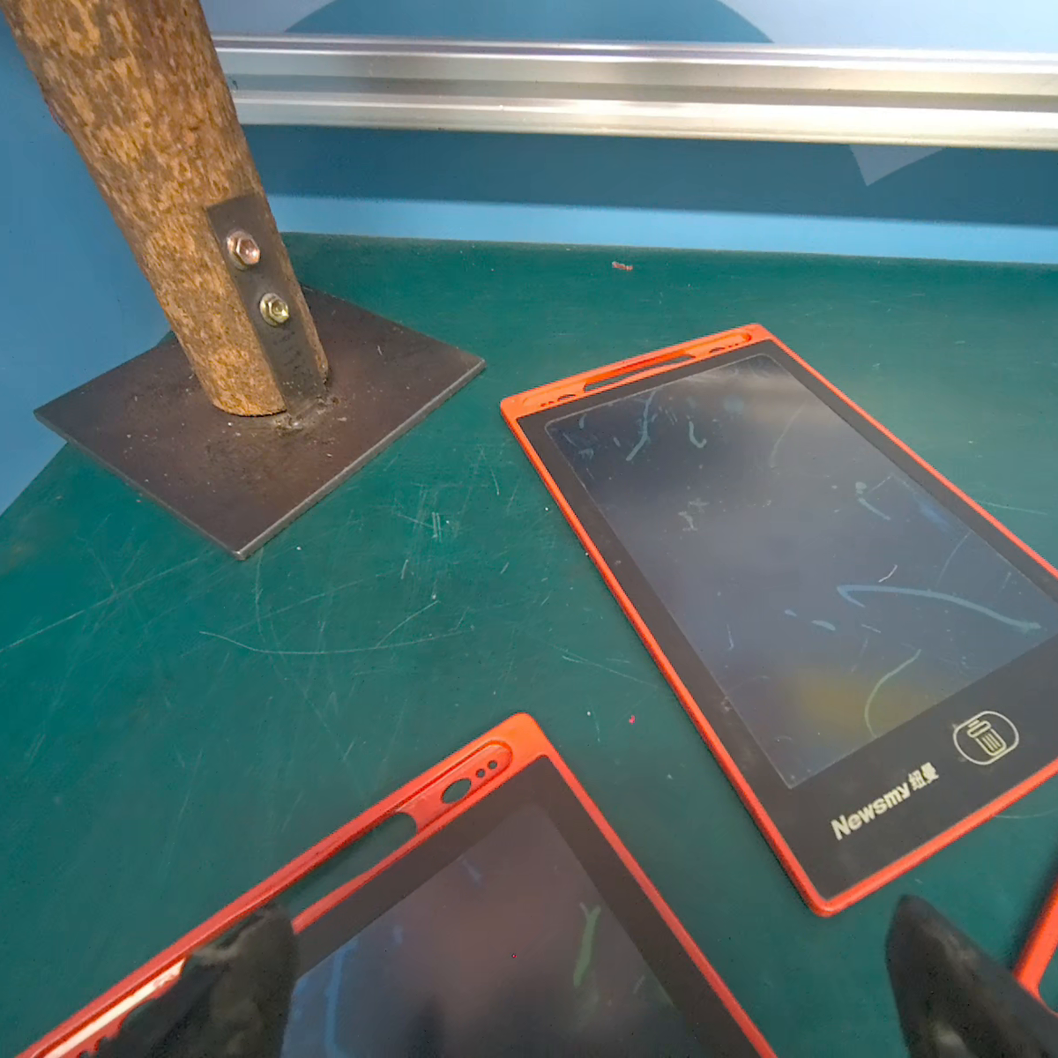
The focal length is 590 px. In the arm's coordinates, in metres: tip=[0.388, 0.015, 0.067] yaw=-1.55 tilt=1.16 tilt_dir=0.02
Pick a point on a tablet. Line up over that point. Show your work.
Tablet: pixel (488, 916)
Going straight down, the gripper lands at: (593, 966)
Error right in the image ≈ -0.026 m
Error up in the image ≈ 0.010 m
Image right, in the arm's axes = (cos(yaw), sin(yaw)) = (cos(-1.55), sin(-1.55)) = (0.021, -1.000)
Image up, in the arm's axes = (-sin(yaw), cos(yaw)) = (1.000, 0.021)
Move = error right · image right + error up · image up = -0.026 · (0.021, -1.000) + 0.010 · (1.000, 0.021) = (0.009, 0.026) m
New position = tip + move = (0.388, 0.015) + (0.009, 0.026) = (0.397, 0.041) m
Distance to move = √(0.009² + 0.026²) = 0.028 m
Lined up before moving (within 0.02 m)? 0.028 ≥ 0.02, so no
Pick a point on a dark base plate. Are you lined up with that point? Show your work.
Dark base plate: pixel (250, 438)
Going straight down, the gripper lands at: (593, 966)
Error right in the image ≈ -0.143 m
Error up in the image ≈ 0.176 m
Image right, in the arm's axes = (cos(yaw), sin(yaw)) = (cos(-1.55), sin(-1.55)) = (0.021, -1.000)
Image up, in the arm's axes = (-sin(yaw), cos(yaw)) = (1.000, 0.021)
Move = error right · image right + error up · image up = -0.143 · (0.021, -1.000) + 0.176 · (1.000, 0.021) = (0.173, 0.147) m
New position = tip + move = (0.388, 0.015) + (0.173, 0.147) = (0.561, 0.162) m
Distance to move = √(0.173² + 0.147²) = 0.227 m
Lined up (within 0.02 m)? 0.227 ≥ 0.02, so no
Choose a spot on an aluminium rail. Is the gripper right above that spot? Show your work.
Aluminium rail: pixel (853, 91)
Going straight down, the gripper lands at: (593, 966)
Error right in the image ≈ 0.122 m
Error up in the image ≈ 0.314 m
Image right, in the arm's axes = (cos(yaw), sin(yaw)) = (cos(-1.55), sin(-1.55)) = (0.021, -1.000)
Image up, in the arm's axes = (-sin(yaw), cos(yaw)) = (1.000, 0.021)
Move = error right · image right + error up · image up = 0.122 · (0.021, -1.000) + 0.314 · (1.000, 0.021) = (0.317, -0.115) m
New position = tip + move = (0.388, 0.015) + (0.317, -0.115) = (0.705, -0.100) m
Distance to move = √(0.317² + (-0.115)²) = 0.337 m
Lined up (within 0.02 m)? 0.337 ≥ 0.02, so no
